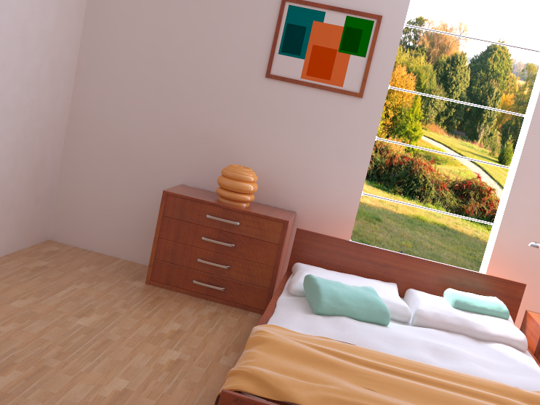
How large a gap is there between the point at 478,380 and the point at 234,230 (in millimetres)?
1776

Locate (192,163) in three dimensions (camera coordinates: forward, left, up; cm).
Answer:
(439, 53, 27)

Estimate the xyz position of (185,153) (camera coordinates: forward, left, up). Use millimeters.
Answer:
(4388, 575, 331)

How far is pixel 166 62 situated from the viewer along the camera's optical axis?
4334 millimetres

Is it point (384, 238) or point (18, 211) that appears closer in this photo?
point (18, 211)

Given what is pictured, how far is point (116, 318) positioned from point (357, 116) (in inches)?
77.7

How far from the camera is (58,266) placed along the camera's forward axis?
4.06 metres

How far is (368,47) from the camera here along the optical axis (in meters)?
4.13

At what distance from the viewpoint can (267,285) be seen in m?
3.99

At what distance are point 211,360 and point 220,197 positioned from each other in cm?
125

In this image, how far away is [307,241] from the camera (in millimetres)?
4080

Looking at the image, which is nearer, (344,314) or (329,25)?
(344,314)

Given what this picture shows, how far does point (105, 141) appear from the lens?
4458mm

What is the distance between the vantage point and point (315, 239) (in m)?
4.07

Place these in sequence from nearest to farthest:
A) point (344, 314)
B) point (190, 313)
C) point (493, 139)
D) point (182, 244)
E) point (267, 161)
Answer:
point (344, 314) → point (190, 313) → point (182, 244) → point (267, 161) → point (493, 139)

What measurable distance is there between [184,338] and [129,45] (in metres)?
2.09

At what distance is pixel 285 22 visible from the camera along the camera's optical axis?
13.7ft

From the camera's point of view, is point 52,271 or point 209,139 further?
point 209,139

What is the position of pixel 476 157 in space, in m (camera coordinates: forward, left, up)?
(6.14, -1.94, 0.42)

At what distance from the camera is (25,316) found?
3163 millimetres

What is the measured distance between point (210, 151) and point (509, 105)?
10.3 feet

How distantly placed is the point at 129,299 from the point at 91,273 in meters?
0.47

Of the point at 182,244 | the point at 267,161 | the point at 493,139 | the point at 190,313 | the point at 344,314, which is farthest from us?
the point at 493,139
